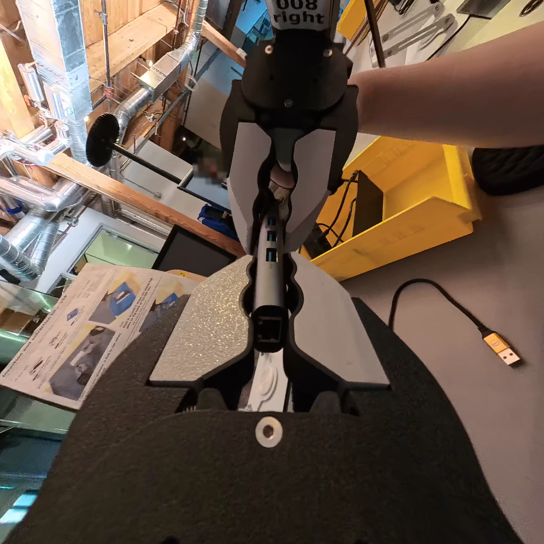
Operator: Assess if the surface at (26, 297) is at a larger distance from the camera than the surface at (368, 523). (yes/no)
Robot: Yes
Operator: Can you tell how far the surface at (303, 70) is from the camera, in inches? Digits only.
Robot: 6.0
Operator: Roughly how much farther back than the surface at (86, 4) is the surface at (112, 72), in inches? Digits only.
Robot: 23.7
